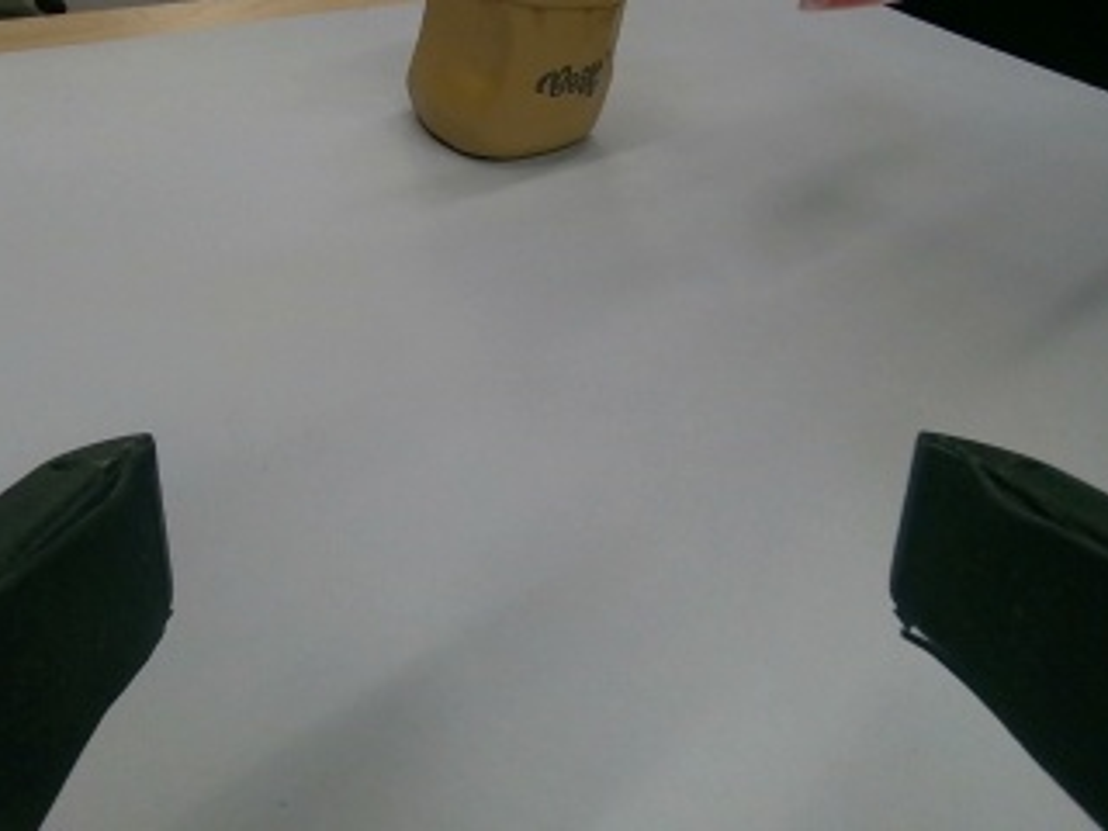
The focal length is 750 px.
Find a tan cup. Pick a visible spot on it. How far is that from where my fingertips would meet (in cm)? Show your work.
Where the fingertips would meet: at (515, 465), depth ≈ 11.4 cm
Tan cup: at (514, 57), depth ≈ 27.7 cm
Forward = object depth - fingertip depth = 27.7 - 11.4 = 16.3 cm
Right of the fingertips ≈ 1.4 cm
Down from the fingertips ≈ -14.0 cm
Distance = sqrt(forward^2 + right^2 + down^2) = sqrt(16.3^2 + 1.4^2 + (-14.0)^2) = 21.5 cm
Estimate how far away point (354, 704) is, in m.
0.145
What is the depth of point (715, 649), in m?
0.163
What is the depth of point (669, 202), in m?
0.303
